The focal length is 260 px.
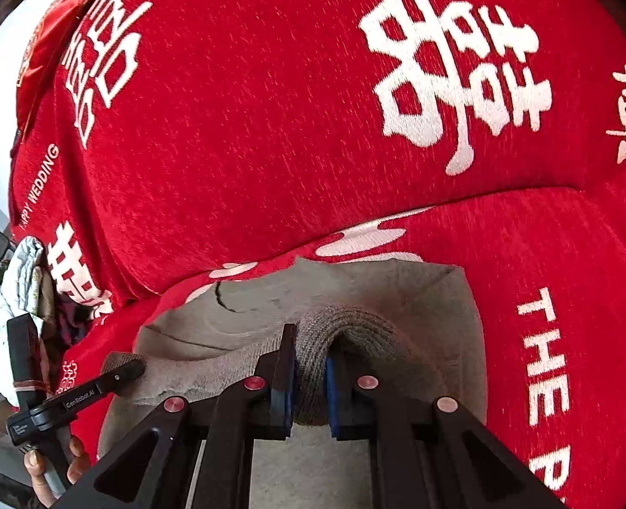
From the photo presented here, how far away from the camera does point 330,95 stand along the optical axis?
0.186m

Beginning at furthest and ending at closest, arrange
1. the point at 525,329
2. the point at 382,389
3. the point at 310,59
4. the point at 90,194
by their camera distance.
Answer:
the point at 90,194, the point at 310,59, the point at 525,329, the point at 382,389

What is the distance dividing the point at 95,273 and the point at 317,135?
54.3 centimetres

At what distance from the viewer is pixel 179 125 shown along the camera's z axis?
22.1 centimetres

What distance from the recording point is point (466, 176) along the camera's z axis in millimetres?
213

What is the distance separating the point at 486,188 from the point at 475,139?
68 mm

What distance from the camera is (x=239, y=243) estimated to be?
0.311 meters

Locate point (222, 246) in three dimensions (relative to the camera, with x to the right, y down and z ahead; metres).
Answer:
(-0.115, -0.011, 0.319)

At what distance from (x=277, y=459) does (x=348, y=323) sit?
0.443 ft

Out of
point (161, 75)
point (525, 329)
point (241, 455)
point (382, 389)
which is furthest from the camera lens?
point (161, 75)

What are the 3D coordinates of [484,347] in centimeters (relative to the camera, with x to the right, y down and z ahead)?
(11.3, 5.9, 13.7)

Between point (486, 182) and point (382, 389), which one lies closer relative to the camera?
point (382, 389)

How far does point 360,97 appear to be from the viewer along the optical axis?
0.182 m

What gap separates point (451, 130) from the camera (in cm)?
18.1

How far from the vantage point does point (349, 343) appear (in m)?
0.104

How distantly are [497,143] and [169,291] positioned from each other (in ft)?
1.752

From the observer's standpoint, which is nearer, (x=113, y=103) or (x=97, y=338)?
(x=113, y=103)

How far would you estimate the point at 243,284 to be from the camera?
0.320 meters

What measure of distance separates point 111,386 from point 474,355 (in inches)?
11.81

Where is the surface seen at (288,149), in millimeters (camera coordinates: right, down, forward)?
(-22, -93, 219)

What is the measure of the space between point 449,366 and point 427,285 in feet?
0.228

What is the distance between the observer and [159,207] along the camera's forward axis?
28.1 centimetres

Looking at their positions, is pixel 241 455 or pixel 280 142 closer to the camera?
pixel 241 455
